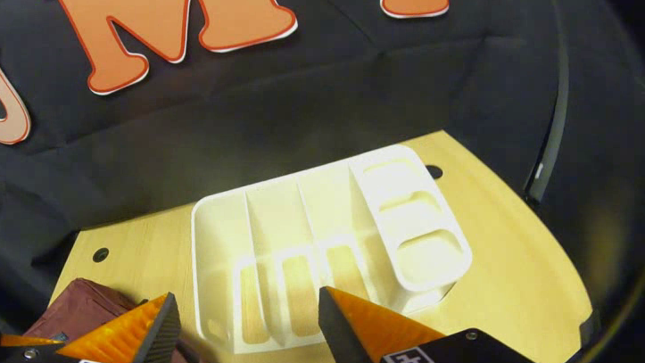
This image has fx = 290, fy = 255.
[request] Camera-to-spot at pixel x=199, y=120 range? No need to be exact.
[reply] about 18 in
[request] The bag at x=92, y=312 is how far from the camera? No need to be exact.
[reply] about 13 in
[request] how far away is the spot at pixel x=333, y=120 from the bag at x=92, y=312
No need to be exact.
[reply] about 23 in
[request] camera distance: the spot at pixel x=103, y=52 less than the shelf at x=324, y=241?
[reply] yes
[request] Camera-to-spot at pixel x=397, y=84 range? No need to be exact.
[reply] about 20 in
[request] Which of these is closer to the viewer: the spot at pixel x=333, y=120 or the spot at pixel x=271, y=290?
[reply] the spot at pixel x=271, y=290
